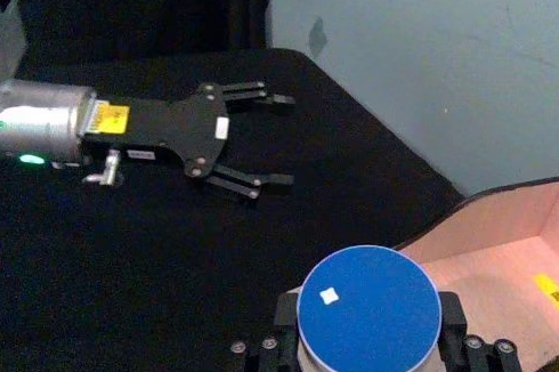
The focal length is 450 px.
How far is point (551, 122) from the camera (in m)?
0.412
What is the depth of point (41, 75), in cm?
67.9
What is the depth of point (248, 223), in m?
0.454
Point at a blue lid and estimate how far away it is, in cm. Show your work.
Position in the image: (369, 307)
Edge pixels: (298, 314), (440, 314)
Span in the image = 440 - 298 = 142 px
Real span ≈ 4.6 cm
Depth = focal length * real span / span in the image = 450 * 4.6 / 142 = 14.6 cm
